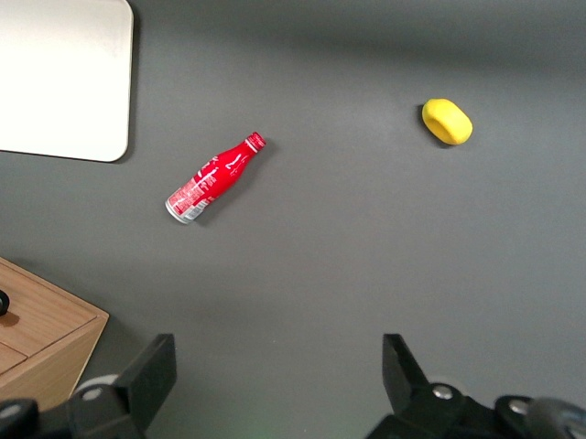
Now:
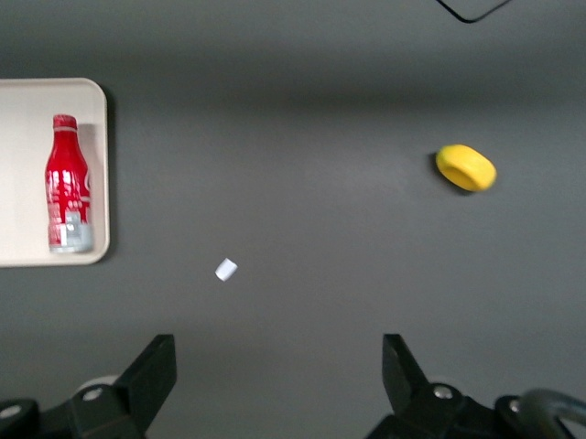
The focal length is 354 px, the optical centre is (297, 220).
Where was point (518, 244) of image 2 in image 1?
[483, 198]
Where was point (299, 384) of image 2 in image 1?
[273, 288]
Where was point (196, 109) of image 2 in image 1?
[212, 35]
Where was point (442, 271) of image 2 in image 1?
[410, 212]
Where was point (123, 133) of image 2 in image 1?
[145, 49]
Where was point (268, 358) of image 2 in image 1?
[250, 262]
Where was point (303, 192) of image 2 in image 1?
[298, 125]
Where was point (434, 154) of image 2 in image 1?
[420, 105]
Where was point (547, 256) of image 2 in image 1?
[506, 213]
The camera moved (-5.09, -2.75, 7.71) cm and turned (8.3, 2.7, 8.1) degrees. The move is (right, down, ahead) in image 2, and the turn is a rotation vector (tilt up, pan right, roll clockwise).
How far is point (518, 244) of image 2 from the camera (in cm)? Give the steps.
Same point in image 1: (483, 198)
Lens distortion: small
With the camera's turn undone = (483, 198) rotated by (-8.3, -2.7, -8.1) degrees = (460, 225)
Shift in x = 460 - 518 = -58 px
Pixels from centre = 460 - 297 = 163 px
Depth = (focal length * move right - pixels from centre * move ahead) / shift = (354 * (-5.09) - 163 * 7.71) / (-58) = (-1801.86 - 1256.73) / (-58) = -3058.59 / (-58) = 52.7 cm
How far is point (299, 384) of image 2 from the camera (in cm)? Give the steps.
Same point in image 1: (273, 288)
Lens distortion: small
With the camera's turn undone = (273, 288) rotated by (-8.3, -2.7, -8.1) degrees = (269, 347)
Shift in y = 347 - 384 = -37 px
Pixels from centre = 347 - 220 = 127 px
Depth = (focal length * move down - pixels from centre * move ahead) / shift = (354 * (-2.75) - 127 * 7.71) / (-37) = (-973.5 - 979.17) / (-37) = -1952.67 / (-37) = 52.8 cm
